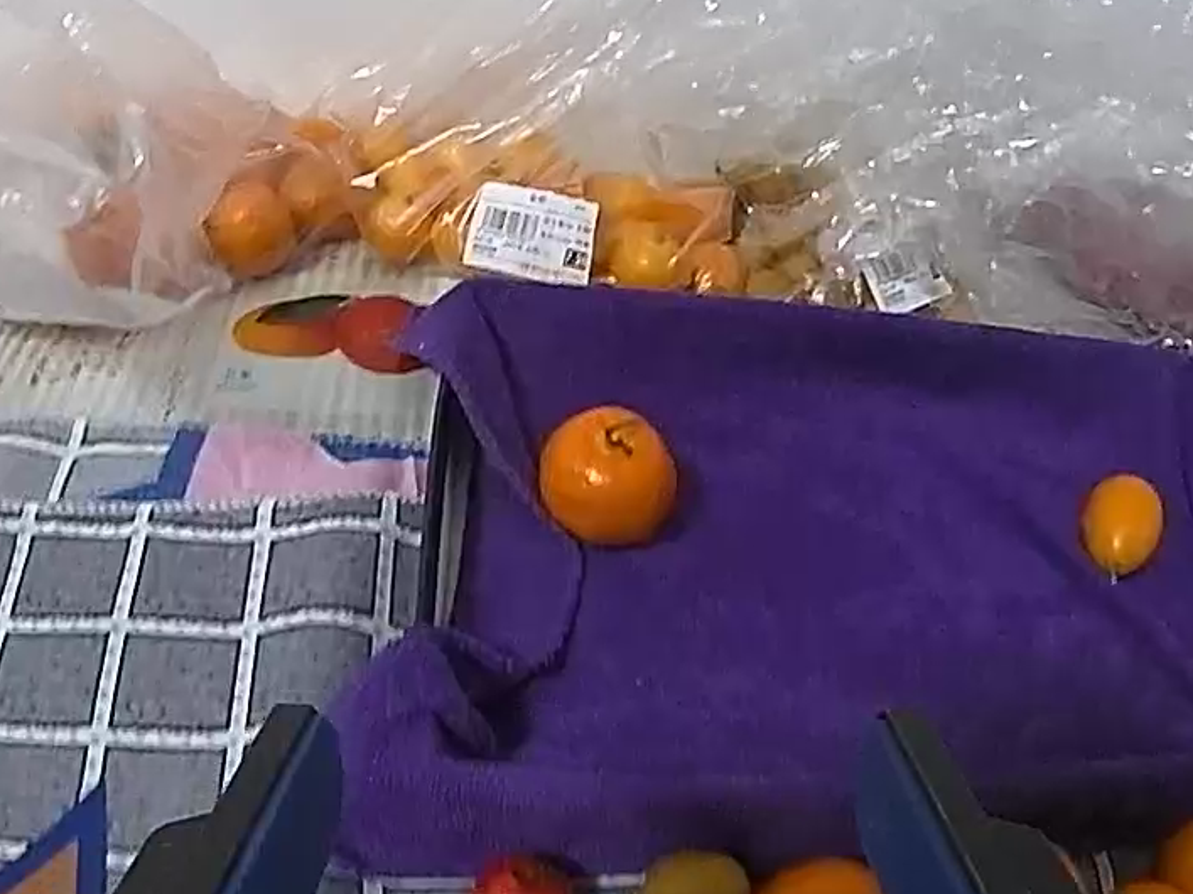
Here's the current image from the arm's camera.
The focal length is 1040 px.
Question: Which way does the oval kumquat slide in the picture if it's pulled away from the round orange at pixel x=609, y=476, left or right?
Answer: Right

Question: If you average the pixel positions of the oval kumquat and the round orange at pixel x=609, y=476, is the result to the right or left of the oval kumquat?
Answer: Left

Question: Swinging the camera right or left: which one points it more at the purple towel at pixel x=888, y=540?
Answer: Right

